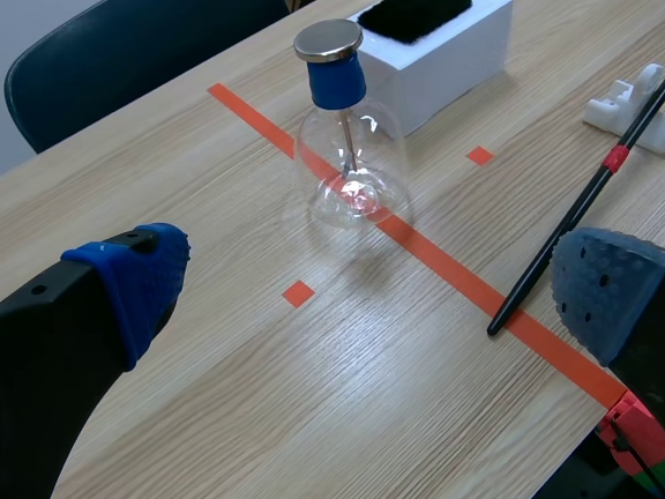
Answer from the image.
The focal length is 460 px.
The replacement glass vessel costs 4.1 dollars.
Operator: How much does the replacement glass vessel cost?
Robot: The replacement glass vessel costs 4.1 dollars.
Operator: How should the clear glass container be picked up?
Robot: Gently, without squeezing hard.
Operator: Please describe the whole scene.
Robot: A clear glass vessel with a blue neck and a round metal top stands on a wood-grain table, near a white box with a black fuzzy patch on top. A strip of orange tape runs across the table, and a black rod with a red band leans on a white holder at the right. Two dark gripper fingers with blue textured tips reach in from the sides.
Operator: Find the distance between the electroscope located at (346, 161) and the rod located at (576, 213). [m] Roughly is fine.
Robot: ~0.18m.
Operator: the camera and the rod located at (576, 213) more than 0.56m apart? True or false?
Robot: False.
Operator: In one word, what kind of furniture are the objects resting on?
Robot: Table
